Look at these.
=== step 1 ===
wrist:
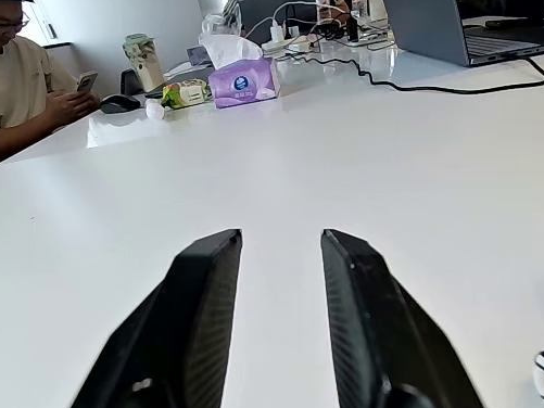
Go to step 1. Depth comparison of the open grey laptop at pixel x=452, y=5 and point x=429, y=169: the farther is the open grey laptop at pixel x=452, y=5.
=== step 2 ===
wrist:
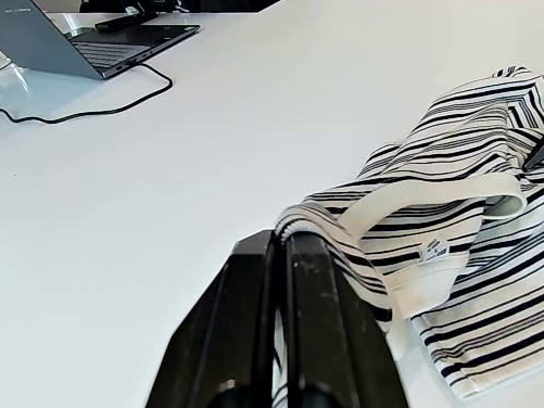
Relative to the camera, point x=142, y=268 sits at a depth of 263 mm.
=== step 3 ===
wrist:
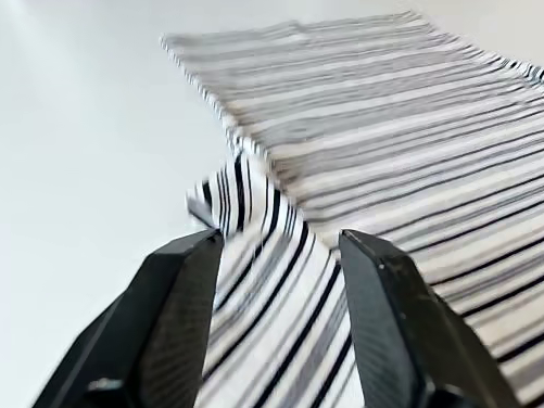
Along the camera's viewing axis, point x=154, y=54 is 388 mm out.
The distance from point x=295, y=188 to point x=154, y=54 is 268 mm.
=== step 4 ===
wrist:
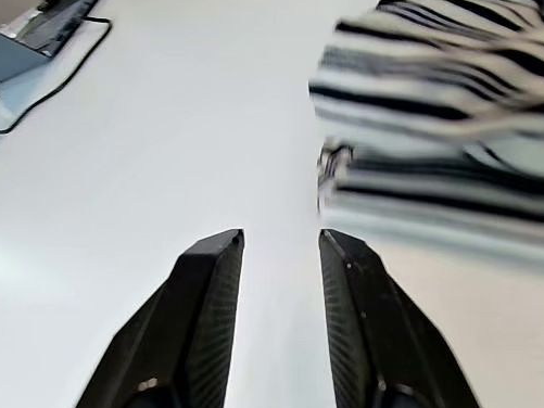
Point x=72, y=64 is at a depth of 418 mm.
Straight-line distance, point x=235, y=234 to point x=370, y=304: 42 mm.
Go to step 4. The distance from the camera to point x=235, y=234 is 89 mm.
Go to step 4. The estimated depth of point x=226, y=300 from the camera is 76 mm.
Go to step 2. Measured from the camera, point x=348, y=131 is 359 mm away.
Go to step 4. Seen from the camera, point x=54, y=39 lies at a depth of 507 mm.
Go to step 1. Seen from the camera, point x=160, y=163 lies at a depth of 474 mm.
